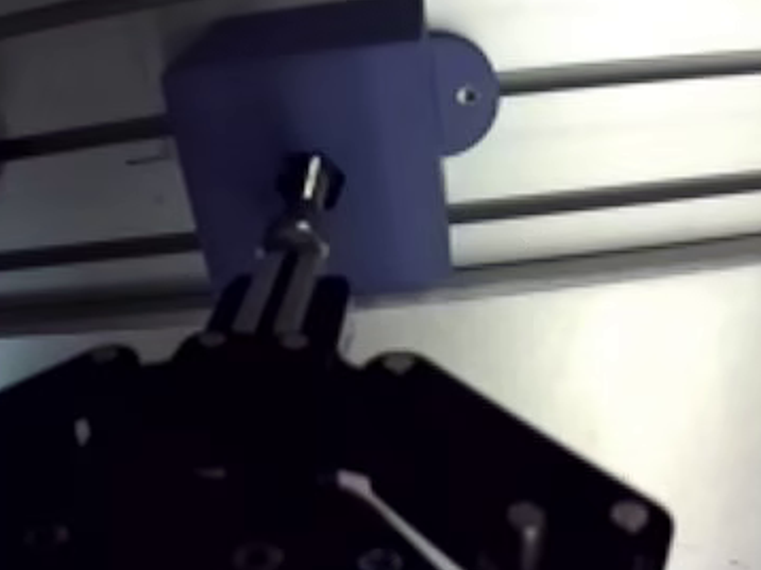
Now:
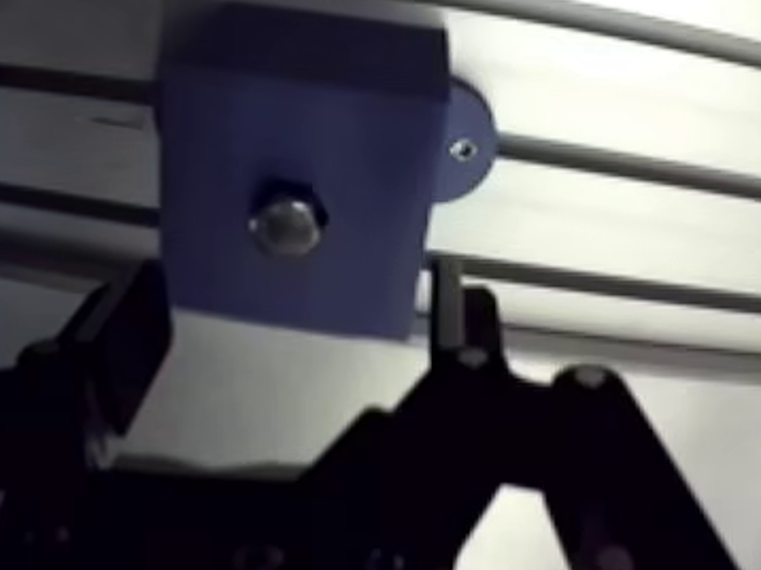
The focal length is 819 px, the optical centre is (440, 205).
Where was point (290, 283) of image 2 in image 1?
[329, 252]
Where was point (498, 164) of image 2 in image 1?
[505, 102]
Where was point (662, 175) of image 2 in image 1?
[667, 73]
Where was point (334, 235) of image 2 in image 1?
[354, 193]
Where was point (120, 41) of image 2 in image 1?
[130, 84]
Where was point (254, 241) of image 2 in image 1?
[282, 223]
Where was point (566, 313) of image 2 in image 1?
[616, 231]
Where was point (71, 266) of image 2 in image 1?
[141, 307]
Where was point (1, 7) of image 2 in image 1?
[16, 84]
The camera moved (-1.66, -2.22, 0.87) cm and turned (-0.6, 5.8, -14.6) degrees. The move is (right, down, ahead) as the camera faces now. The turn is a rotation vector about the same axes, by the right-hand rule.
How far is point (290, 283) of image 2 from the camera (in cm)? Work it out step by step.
In image 1: (329, 252)
Lens distortion: small
Corrected for the turn = (329, 252) rotated by (0.6, -5.8, 14.6) degrees = (237, 204)
Disparity in y = 204 − 283 = -79 px
Pixels from centre = 204 − 205 = -1 px
Depth = (focal length × move down − pixels from centre × move ahead) ÷ disparity = (819 × (-2.22) − (-1) × 0.87) ÷ (-79) = (-1818.18 − (-0.87)) ÷ (-79) = -1817.31 ÷ (-79) = 23.0 cm
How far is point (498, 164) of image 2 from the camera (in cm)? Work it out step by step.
In image 1: (505, 102)
Lens distortion: small
Corrected for the turn = (505, 102) rotated by (0.6, -5.8, 14.6) degrees = (448, 103)
Disparity in y = 103 − 164 = -61 px
Pixels from centre = 103 − 205 = -102 px
Depth = (focal length × move down − pixels from centre × move ahead) ÷ disparity = (819 × (-2.22) − (-102) × 0.87) ÷ (-61) = (-1818.18 − (-88.74)) ÷ (-61) = -1729.44 ÷ (-61) = 28.4 cm
